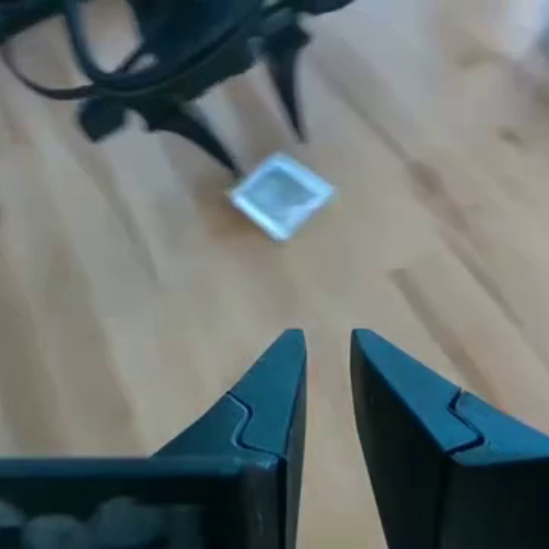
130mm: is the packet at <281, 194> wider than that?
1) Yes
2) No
2

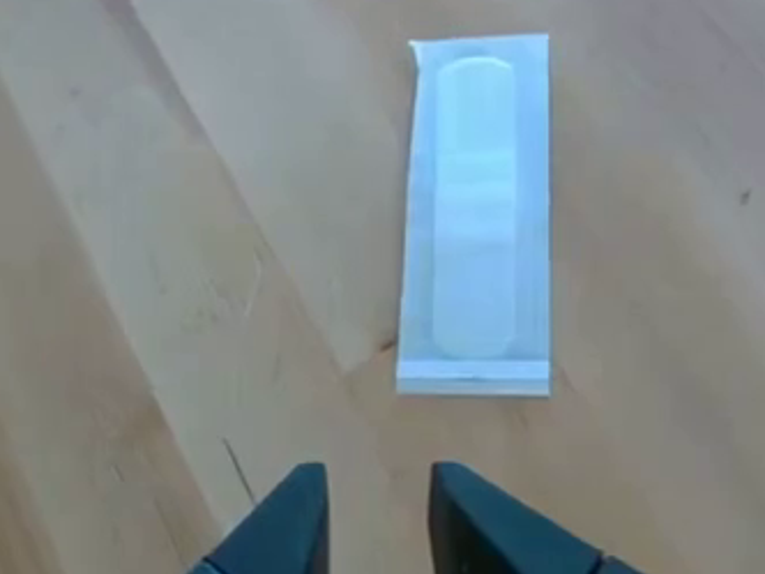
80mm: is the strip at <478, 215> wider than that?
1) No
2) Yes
1

